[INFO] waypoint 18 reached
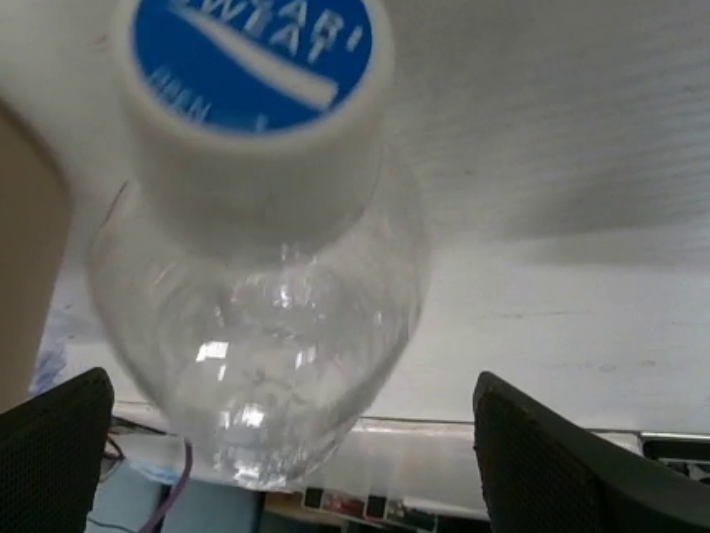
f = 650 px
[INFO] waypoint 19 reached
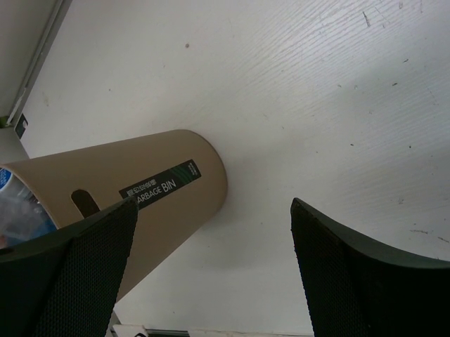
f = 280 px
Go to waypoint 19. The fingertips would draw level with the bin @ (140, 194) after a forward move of 0.085 meters.
